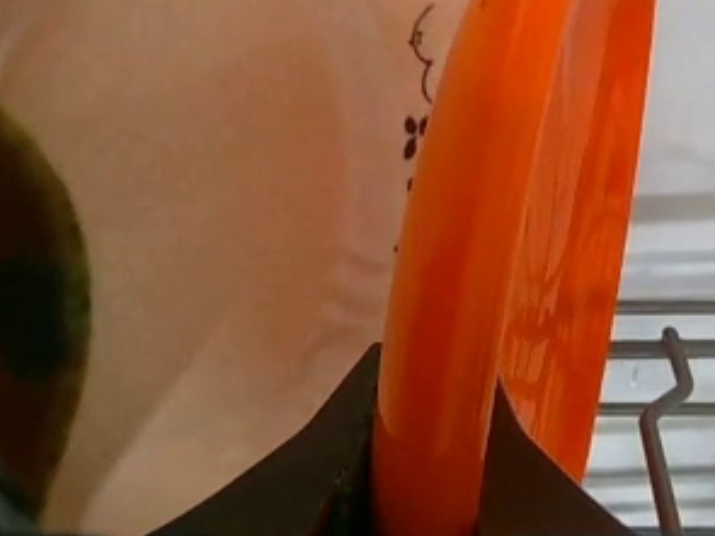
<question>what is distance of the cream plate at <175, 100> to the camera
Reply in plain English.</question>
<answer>5.7in, roughly.</answer>
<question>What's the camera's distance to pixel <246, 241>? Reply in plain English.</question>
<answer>I'd estimate 6.6in.</answer>
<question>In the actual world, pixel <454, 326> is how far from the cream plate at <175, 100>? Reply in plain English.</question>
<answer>3.0in or so.</answer>
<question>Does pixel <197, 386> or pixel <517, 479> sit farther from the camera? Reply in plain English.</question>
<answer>Pixel <197, 386> is the farther one.</answer>
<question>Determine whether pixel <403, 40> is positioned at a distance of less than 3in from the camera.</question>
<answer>No</answer>
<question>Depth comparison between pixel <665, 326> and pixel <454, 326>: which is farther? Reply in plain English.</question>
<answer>The farther one is pixel <665, 326>.</answer>
